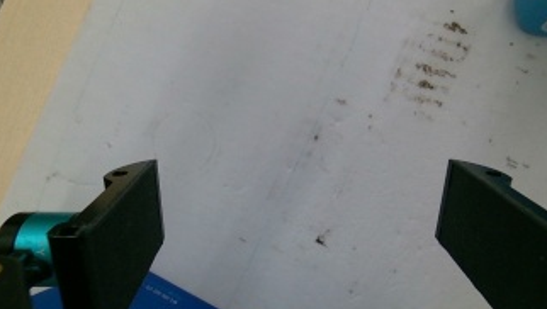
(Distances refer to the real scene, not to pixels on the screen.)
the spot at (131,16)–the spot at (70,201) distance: 154 millimetres
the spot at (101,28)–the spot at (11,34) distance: 99 millimetres
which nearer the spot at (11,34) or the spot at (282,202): the spot at (282,202)
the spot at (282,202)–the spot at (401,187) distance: 86 millimetres
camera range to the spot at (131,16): 293 millimetres
